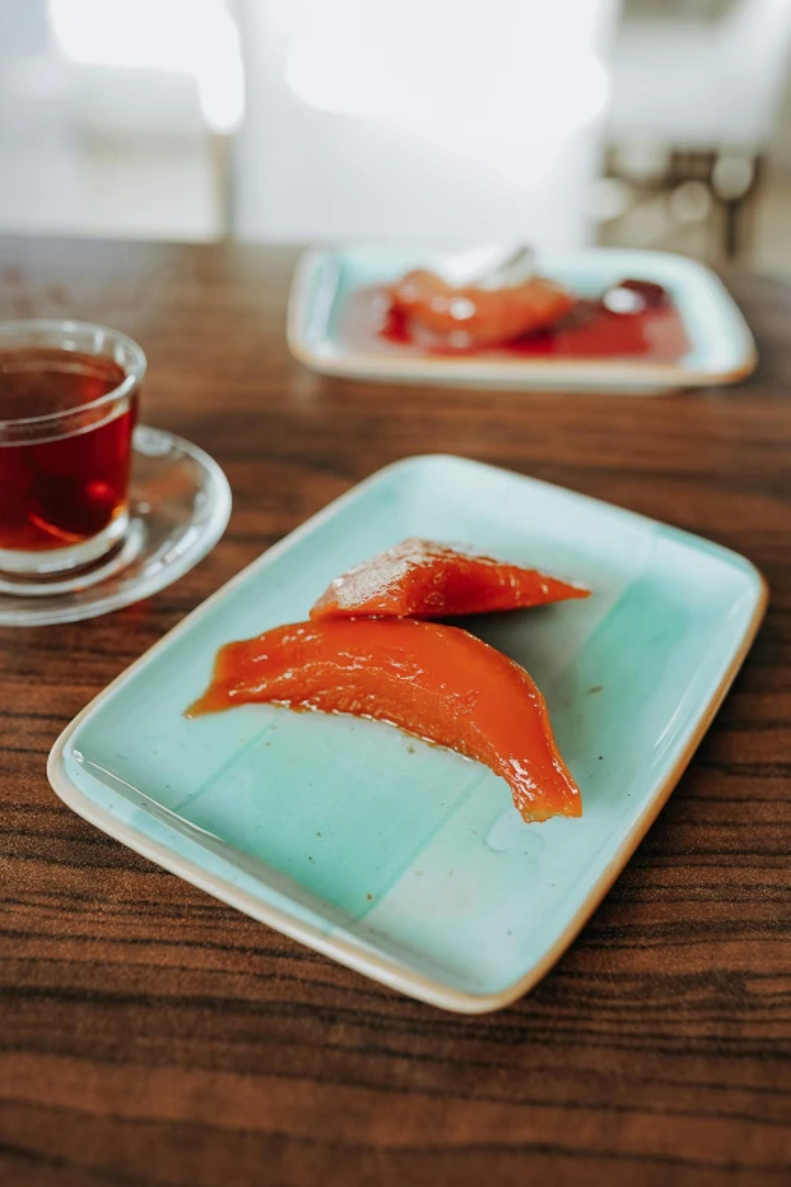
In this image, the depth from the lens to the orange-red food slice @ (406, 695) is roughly 41.5 centimetres.
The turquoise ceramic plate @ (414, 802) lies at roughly 39.9 centimetres from the camera.
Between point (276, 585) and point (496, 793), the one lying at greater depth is point (276, 585).
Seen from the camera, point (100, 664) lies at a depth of 45.3 centimetres.
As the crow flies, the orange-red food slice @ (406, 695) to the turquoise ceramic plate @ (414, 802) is 3.1 centimetres.
